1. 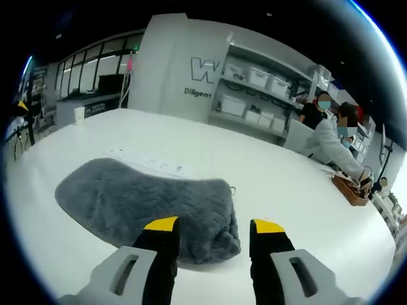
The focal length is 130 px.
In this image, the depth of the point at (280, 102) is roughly 88.6 in.
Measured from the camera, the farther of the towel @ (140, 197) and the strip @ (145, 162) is the strip.
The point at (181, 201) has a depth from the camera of 8.4 in.
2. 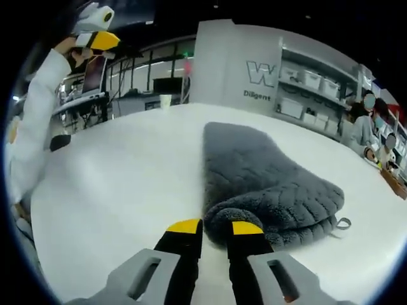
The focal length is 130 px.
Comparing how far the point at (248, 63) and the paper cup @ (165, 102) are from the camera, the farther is the point at (248, 63).
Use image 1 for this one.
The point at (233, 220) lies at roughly 8.2 in from the camera.
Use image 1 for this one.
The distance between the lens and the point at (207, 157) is 18.0 in.
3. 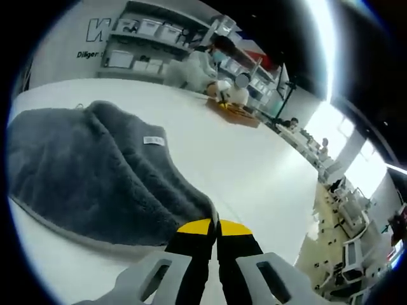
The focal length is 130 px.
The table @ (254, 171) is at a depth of 15.5 in.
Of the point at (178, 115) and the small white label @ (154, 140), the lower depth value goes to the small white label @ (154, 140).
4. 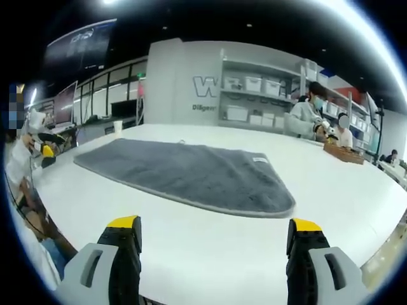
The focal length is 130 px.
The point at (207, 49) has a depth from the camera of 86.0 in.
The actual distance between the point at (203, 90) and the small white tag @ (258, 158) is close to 101.8 in.
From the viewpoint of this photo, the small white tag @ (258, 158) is 17.3 in away.
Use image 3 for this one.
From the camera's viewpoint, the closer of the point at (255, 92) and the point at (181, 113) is the point at (181, 113).
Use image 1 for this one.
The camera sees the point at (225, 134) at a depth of 30.4 in.
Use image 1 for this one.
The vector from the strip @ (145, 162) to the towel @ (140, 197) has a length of 6.4 in.
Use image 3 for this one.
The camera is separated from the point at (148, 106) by 17.6 in.
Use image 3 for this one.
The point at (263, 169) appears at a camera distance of 17.2 in.
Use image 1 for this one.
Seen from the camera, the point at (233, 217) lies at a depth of 8.5 in.
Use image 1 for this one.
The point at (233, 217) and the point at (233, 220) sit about 0.3 in from each other.
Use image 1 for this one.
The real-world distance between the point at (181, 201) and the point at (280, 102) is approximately 108.8 in.
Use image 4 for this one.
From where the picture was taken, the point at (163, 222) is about 7.0 in away.
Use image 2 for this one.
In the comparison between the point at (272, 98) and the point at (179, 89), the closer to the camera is the point at (272, 98).
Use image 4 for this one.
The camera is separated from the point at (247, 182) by 11.5 in.
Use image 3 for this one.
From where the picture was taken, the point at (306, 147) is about 89.3 in away.
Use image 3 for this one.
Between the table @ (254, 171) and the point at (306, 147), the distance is 103.7 in.
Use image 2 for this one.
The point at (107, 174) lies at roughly 6.7 in from the camera.
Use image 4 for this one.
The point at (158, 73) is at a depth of 90.9 in.
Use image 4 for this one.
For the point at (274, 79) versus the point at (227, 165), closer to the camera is the point at (227, 165).
